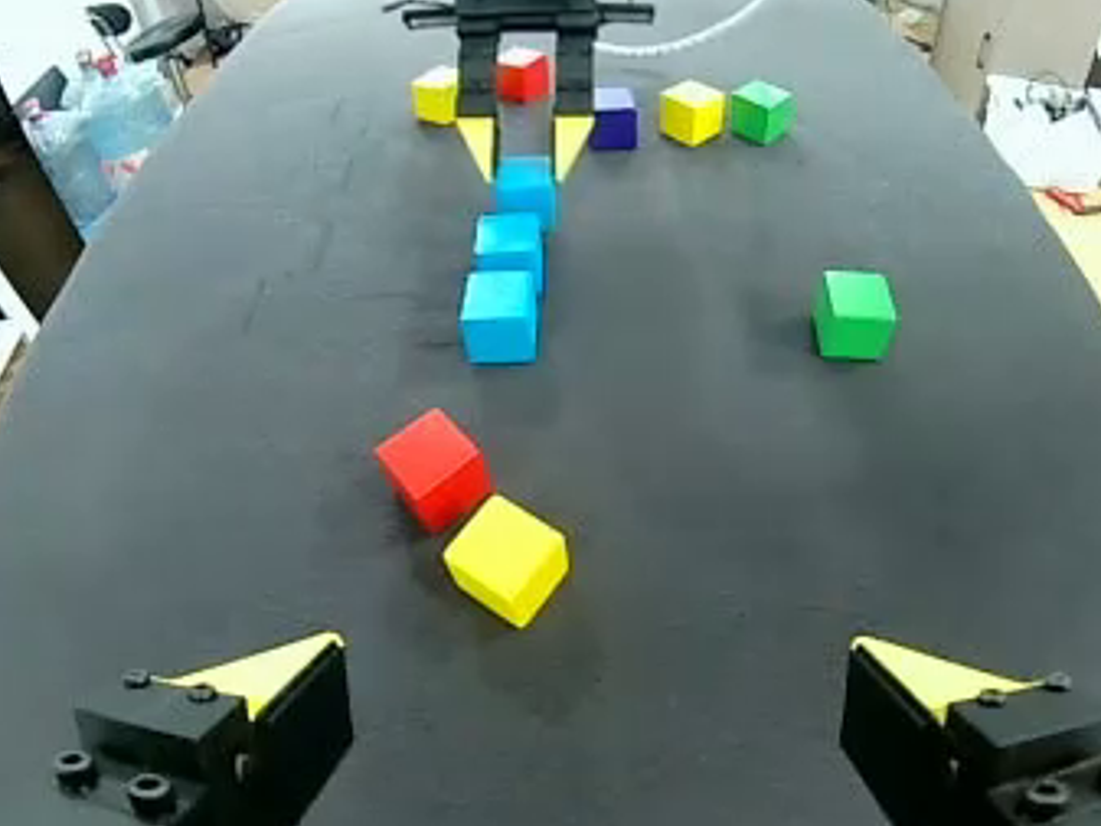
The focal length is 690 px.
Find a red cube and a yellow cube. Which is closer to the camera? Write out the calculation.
Red cube: pixel (432, 468), depth ≈ 25.4 cm
Yellow cube: pixel (504, 559), depth ≈ 22.9 cm
Comparison: 22.9 < 25.4
Closer: yellow cube
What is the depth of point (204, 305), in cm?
35.6
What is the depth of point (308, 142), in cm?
45.9
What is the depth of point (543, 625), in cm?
24.3
